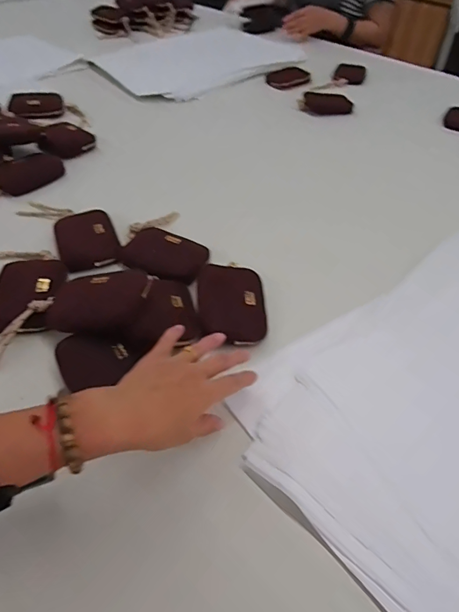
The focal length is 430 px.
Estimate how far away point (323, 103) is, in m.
0.95
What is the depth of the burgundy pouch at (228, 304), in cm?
52.1
